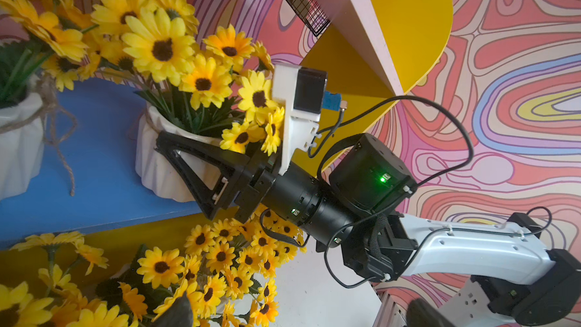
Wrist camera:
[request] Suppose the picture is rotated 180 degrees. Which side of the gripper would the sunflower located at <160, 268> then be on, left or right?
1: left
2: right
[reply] 2
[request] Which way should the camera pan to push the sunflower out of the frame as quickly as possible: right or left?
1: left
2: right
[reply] 2
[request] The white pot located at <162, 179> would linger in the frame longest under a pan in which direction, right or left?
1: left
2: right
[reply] 1
